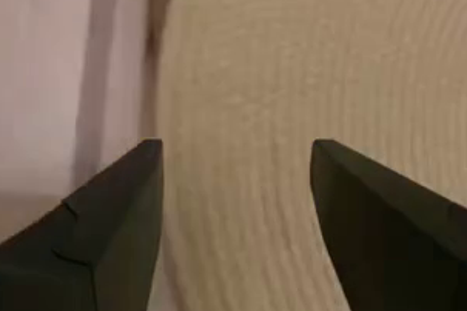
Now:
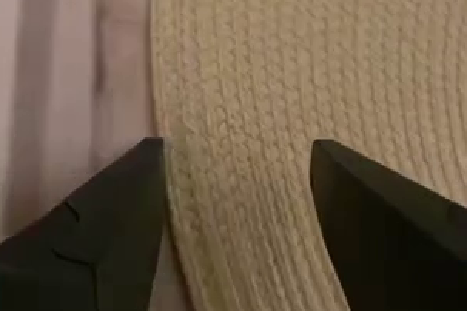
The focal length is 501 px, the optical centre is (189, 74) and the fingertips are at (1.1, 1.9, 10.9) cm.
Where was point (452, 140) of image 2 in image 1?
[402, 164]
